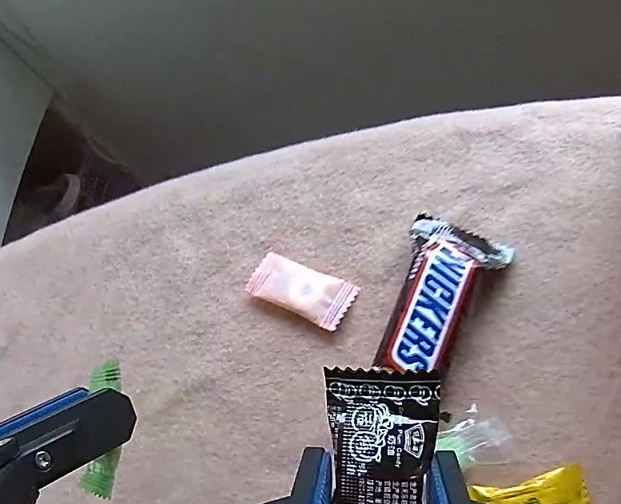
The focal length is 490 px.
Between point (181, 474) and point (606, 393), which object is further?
point (181, 474)

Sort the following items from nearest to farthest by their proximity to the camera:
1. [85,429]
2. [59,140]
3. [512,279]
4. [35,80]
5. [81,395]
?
[85,429] < [81,395] < [512,279] < [35,80] < [59,140]

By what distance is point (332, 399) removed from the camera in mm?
115

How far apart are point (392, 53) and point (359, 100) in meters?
0.111

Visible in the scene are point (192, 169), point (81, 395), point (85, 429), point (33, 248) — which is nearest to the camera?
point (85, 429)

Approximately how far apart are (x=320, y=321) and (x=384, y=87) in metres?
0.633

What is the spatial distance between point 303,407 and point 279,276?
0.192ft

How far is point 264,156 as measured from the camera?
0.263m

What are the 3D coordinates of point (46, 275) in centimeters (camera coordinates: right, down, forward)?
(-17.5, 0.9, 29.4)

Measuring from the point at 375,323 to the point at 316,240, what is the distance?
0.164ft

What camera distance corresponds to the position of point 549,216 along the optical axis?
0.620 ft

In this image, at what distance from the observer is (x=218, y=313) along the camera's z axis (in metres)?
0.227

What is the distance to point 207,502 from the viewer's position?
19.0cm

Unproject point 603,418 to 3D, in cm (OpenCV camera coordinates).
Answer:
(10.5, 5.7, 14.8)

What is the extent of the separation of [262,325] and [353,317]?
4.2 centimetres

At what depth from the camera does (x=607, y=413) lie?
148mm

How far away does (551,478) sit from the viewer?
141mm

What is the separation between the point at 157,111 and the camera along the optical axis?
0.779 meters

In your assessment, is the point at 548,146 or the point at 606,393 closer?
the point at 606,393

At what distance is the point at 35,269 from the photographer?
0.302m

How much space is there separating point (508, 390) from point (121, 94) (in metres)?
0.754

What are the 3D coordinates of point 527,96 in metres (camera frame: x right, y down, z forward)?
(0.352, -0.276, 0.747)

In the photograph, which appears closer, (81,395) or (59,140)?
(81,395)
